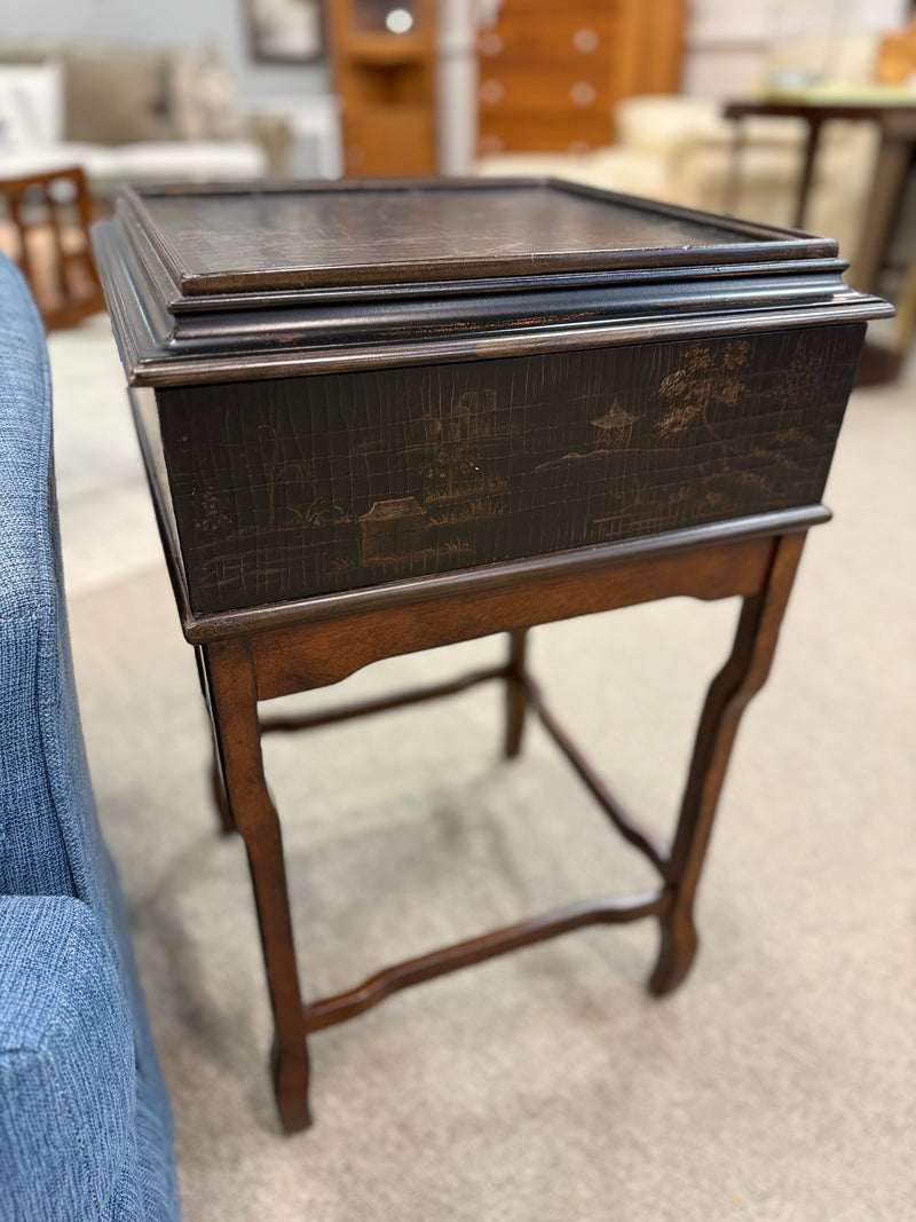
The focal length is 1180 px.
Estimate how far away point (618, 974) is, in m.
1.192
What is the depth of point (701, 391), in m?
0.774
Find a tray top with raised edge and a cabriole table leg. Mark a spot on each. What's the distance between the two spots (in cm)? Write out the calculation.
Tray top with raised edge: at (437, 276), depth ≈ 70.5 cm
Cabriole table leg: at (262, 864), depth ≈ 86.5 cm
Gap in the image plane ≈ 40.8 cm
Depth gap = 86.5 - 70.5 = 16.0 cm
Straight-line distance = √(gap in the image plane² + depth gap²) = √(40.8² + 16.0²) = 43.8 cm
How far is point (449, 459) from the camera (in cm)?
72.9
